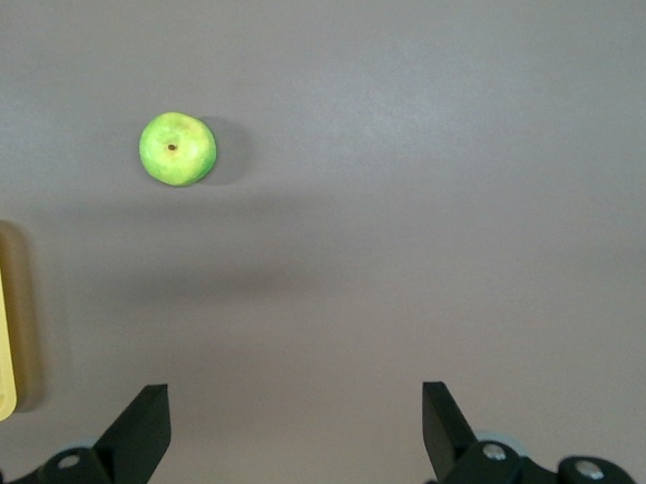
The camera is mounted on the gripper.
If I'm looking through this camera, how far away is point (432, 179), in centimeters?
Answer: It's about 53.2 centimeters away.
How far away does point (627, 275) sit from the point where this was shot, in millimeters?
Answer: Somewhere near 561 millimeters.
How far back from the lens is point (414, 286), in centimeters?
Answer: That's 55.9 centimeters.
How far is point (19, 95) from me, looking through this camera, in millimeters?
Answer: The camera is 504 millimeters from point (19, 95).
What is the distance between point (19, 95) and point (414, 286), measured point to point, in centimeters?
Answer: Somewhere around 53.5 centimeters.
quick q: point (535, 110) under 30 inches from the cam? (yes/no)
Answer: Yes
